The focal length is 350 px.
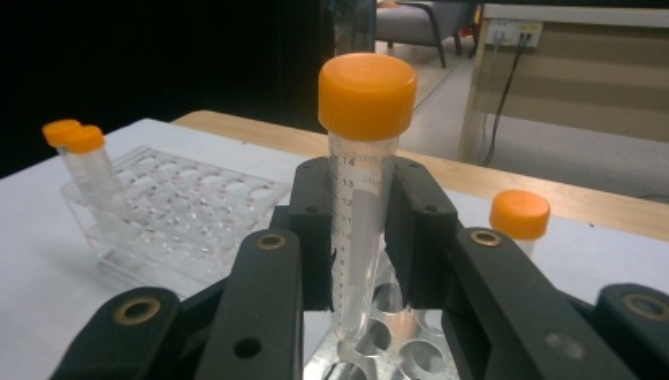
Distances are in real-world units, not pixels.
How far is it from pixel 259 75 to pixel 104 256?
112.1 cm

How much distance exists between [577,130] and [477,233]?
2.456 metres

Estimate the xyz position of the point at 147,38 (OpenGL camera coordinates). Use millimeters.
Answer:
(-493, 401, -919)

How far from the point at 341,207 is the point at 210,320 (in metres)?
0.036

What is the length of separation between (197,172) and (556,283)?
28.8cm

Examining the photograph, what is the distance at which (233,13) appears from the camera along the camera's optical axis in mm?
1135

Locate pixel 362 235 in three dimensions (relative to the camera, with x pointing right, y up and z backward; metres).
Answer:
(0.007, -0.011, -0.087)

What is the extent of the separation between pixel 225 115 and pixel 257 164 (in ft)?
0.721

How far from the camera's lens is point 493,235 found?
0.075 m

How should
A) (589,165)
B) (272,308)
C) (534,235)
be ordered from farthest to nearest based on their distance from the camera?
(589,165), (534,235), (272,308)

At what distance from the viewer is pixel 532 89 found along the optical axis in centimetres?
129.3

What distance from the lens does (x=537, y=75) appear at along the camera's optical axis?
126.3cm

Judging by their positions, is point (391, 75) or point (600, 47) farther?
point (600, 47)

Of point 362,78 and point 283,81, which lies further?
point 283,81

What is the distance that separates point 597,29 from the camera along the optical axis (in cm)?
112.3

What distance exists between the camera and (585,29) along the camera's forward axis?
3.729 ft

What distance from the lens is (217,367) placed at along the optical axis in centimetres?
4.5

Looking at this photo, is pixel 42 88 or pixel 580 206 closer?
pixel 580 206

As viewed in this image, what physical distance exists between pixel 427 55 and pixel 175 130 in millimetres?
3493

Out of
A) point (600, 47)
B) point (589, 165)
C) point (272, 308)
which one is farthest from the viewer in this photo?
point (589, 165)

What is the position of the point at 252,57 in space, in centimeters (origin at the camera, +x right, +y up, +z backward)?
(-29.2, 47.4, -125.3)

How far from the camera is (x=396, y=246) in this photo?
3.47 inches

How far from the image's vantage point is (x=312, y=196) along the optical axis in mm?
81
